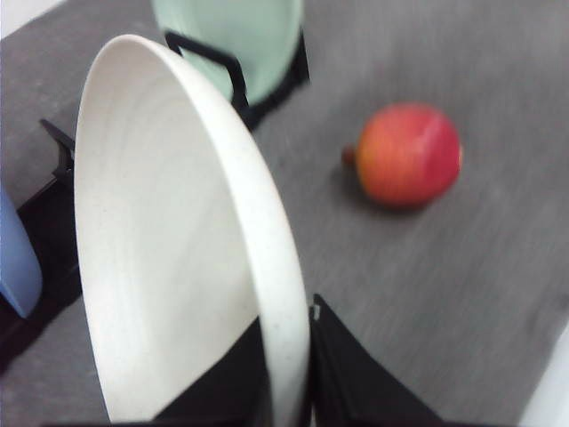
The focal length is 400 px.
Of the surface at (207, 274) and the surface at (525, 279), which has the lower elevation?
The surface at (525, 279)
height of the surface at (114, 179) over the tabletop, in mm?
140 millimeters
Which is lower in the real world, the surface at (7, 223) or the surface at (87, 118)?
The surface at (7, 223)
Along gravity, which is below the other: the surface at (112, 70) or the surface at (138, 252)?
The surface at (138, 252)
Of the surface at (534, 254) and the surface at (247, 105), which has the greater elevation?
The surface at (247, 105)
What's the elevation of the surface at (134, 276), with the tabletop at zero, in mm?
100 millimeters
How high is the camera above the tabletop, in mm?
293 millimeters
